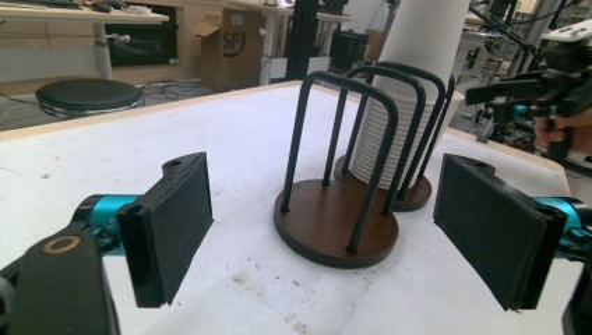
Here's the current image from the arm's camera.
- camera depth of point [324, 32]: 2960 millimeters
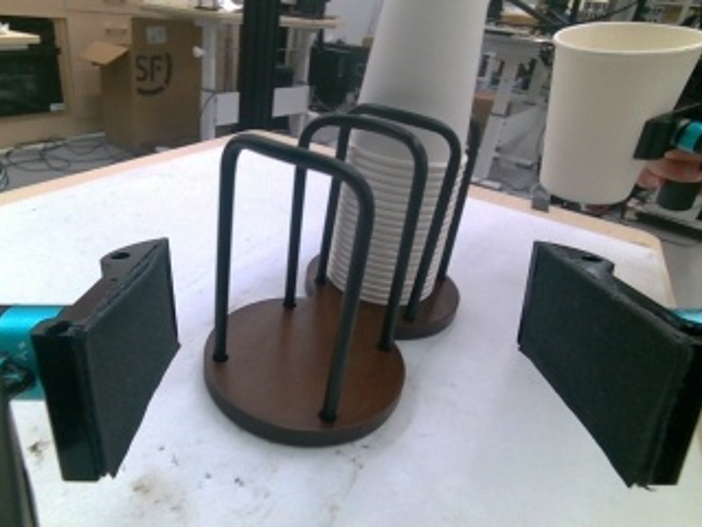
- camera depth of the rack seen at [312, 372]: 245 millimeters
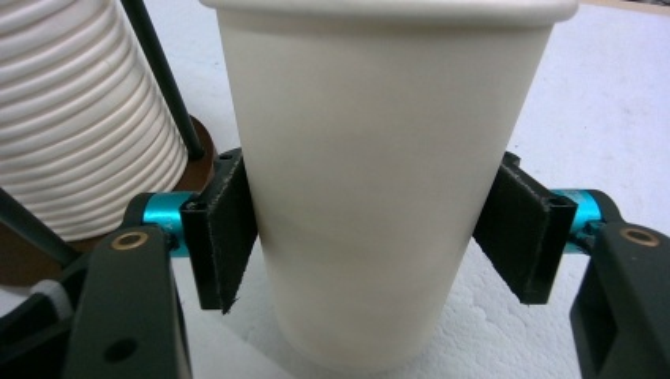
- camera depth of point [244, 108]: 62 millimeters
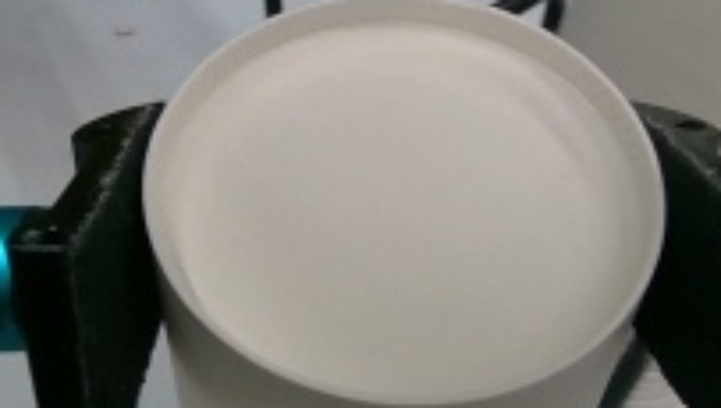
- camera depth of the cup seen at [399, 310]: 80 millimeters
